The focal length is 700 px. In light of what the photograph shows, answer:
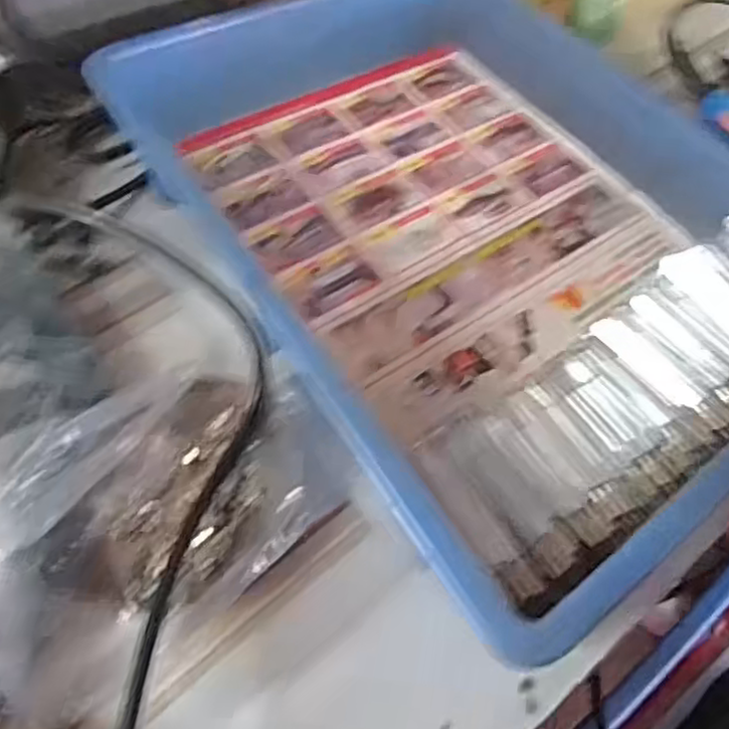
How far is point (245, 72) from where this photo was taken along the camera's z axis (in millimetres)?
515

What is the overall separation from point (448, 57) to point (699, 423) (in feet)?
1.202

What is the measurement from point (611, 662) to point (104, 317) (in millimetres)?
351

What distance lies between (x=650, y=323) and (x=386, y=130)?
25.9 centimetres

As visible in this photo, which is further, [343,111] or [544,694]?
[343,111]

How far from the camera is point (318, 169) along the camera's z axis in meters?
0.496

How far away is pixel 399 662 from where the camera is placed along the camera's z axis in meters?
0.336

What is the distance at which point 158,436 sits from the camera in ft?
1.264

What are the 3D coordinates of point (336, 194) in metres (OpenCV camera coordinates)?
(-0.016, -0.118, 0.483)

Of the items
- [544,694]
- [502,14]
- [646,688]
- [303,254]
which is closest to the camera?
[544,694]

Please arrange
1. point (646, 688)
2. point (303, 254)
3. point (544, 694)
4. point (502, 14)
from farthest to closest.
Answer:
1. point (502, 14)
2. point (303, 254)
3. point (646, 688)
4. point (544, 694)

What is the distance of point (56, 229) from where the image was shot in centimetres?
48.9

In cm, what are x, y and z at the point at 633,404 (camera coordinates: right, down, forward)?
(14.6, 2.1, 36.1)

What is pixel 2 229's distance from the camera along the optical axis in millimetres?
463

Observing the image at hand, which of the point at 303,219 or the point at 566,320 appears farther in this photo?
the point at 303,219

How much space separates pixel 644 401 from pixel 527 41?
12.54 inches

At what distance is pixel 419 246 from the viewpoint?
0.453 meters

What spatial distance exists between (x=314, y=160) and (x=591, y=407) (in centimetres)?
26.9

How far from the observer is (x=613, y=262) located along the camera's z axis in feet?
1.418

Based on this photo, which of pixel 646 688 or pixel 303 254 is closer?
pixel 646 688

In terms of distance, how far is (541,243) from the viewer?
1.465 feet

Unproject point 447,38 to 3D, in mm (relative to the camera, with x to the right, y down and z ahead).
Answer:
(69, -269, 549)

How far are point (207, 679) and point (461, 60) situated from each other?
0.458 m
